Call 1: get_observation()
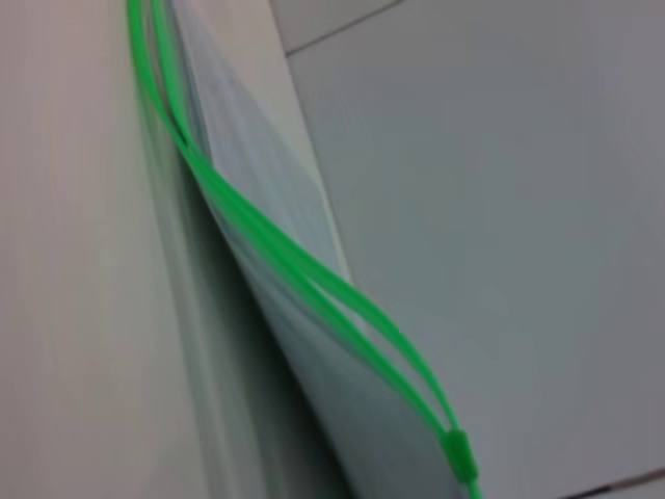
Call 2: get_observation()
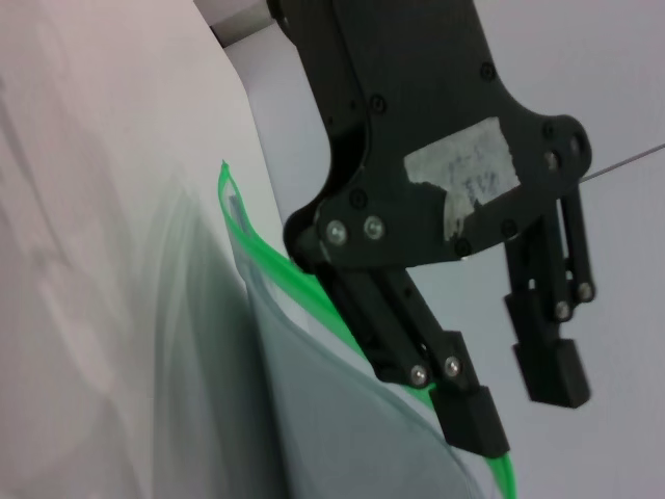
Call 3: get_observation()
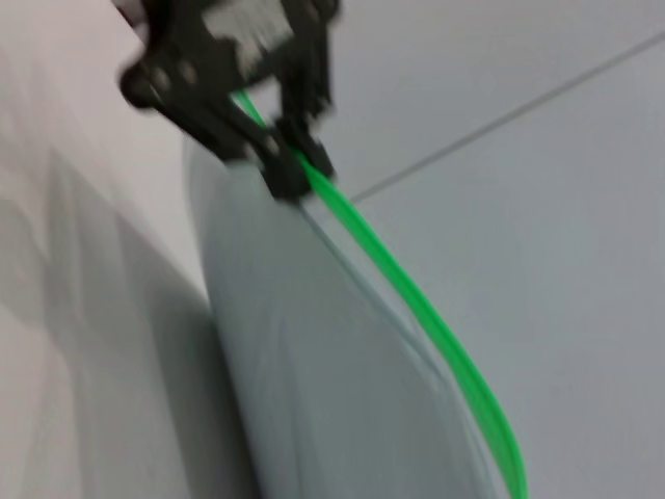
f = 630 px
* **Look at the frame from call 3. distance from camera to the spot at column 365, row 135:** 60 centimeters
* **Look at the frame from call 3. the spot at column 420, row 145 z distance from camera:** 57 centimeters
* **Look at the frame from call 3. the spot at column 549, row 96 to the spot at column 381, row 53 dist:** 17 centimeters
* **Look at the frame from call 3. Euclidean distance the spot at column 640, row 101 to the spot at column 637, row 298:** 17 centimeters
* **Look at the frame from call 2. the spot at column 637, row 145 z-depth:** 54 centimeters
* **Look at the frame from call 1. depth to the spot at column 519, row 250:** 45 centimeters
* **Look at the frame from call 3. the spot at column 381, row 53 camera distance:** 62 centimeters
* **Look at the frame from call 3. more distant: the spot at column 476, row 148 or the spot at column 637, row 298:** the spot at column 476, row 148
